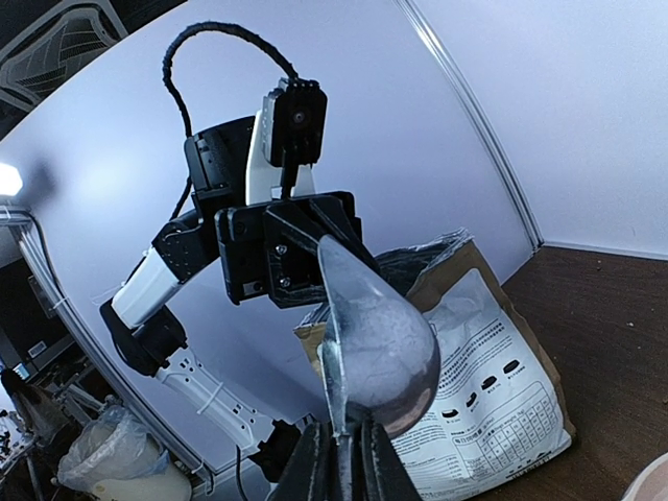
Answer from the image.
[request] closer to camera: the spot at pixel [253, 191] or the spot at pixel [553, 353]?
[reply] the spot at pixel [253, 191]
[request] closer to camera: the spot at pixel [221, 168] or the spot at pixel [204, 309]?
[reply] the spot at pixel [221, 168]
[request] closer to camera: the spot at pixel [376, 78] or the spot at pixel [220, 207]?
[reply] the spot at pixel [220, 207]
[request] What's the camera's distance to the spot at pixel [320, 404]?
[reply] 752 mm
